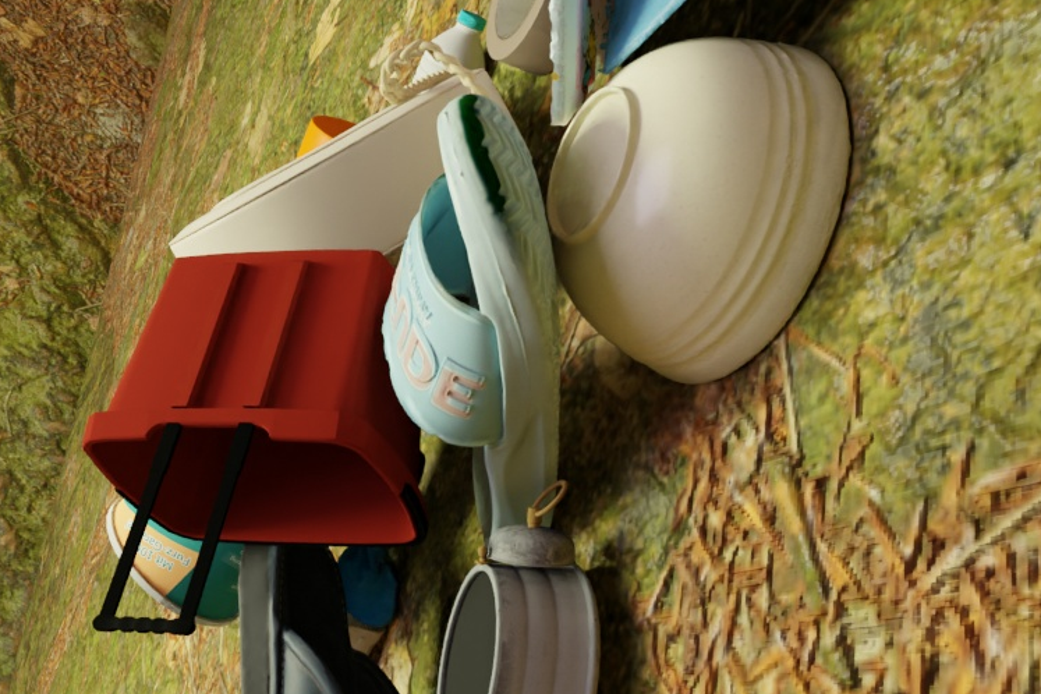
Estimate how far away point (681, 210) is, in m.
0.501
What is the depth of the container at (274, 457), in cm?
59.6
